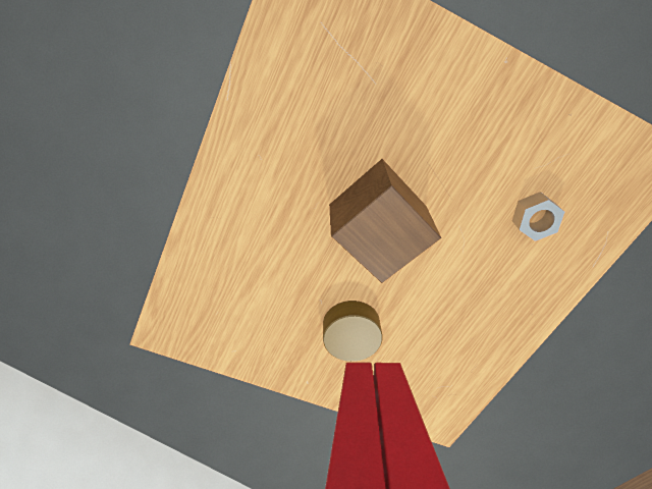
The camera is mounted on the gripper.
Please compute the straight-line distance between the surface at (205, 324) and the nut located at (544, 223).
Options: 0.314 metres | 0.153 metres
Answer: 0.314 metres
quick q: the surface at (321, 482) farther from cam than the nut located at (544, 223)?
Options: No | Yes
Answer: Yes
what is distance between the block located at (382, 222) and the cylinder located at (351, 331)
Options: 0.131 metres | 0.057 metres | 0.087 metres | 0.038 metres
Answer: 0.131 metres
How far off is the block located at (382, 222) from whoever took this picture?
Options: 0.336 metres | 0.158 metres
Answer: 0.336 metres
